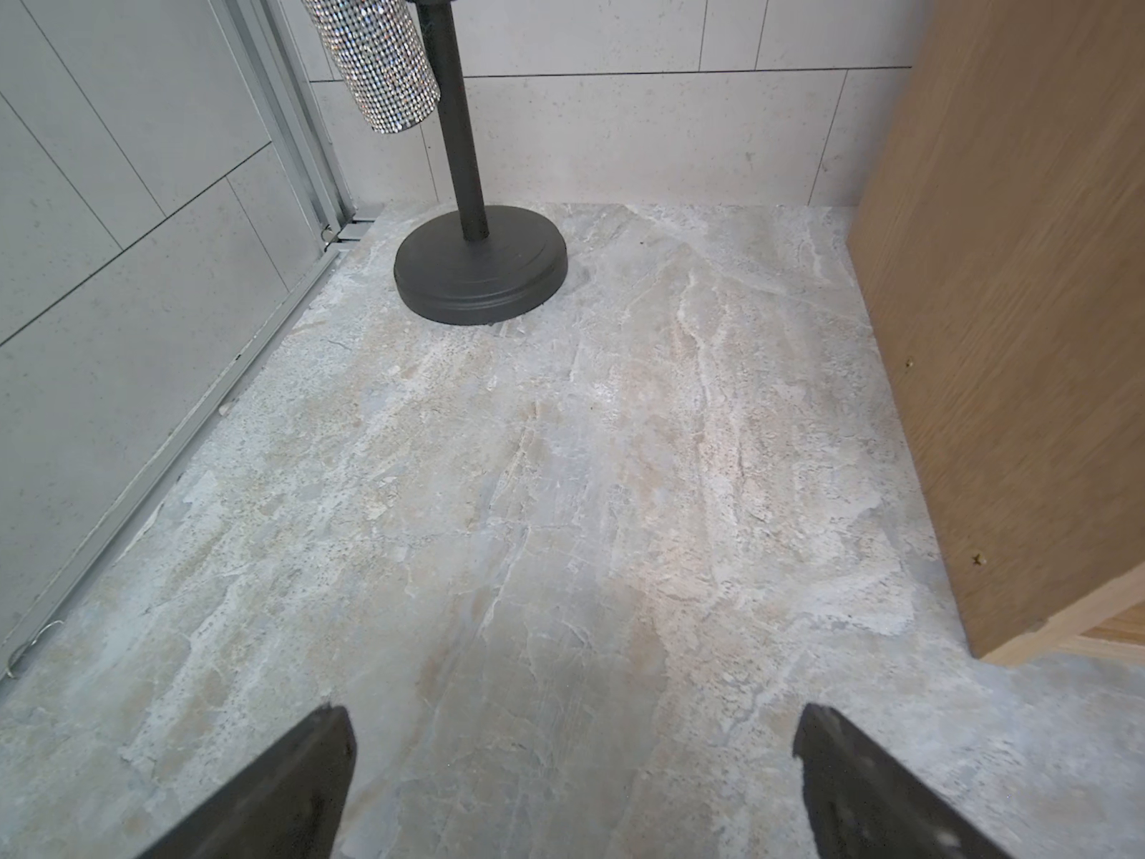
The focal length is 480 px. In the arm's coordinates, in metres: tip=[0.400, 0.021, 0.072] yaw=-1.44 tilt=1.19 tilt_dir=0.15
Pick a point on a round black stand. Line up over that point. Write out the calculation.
Round black stand: at (483, 260)
Spot straight below the gripper: (588, 782)
Offset right in the image ≈ -0.062 m
Offset up in the image ≈ 0.252 m
Image right, in the arm's axes = (cos(yaw), sin(yaw)) = (cos(-1.44), sin(-1.44)) = (0.130, -0.991)
Image up, in the arm's axes = (-sin(yaw), cos(yaw)) = (0.991, 0.130)
Move = offset right × image right + offset up × image up = -0.062 × (0.130, -0.991) + 0.252 × (0.991, 0.130) = (0.242, 0.094) m
Target = tip + move = (0.400, 0.021) + (0.242, 0.094) = (0.642, 0.115) m
Distance to move = √(0.242² + 0.094²) = 0.260 m
Lined up before moving (within 0.02 m)? 0.260 ≥ 0.02, so no
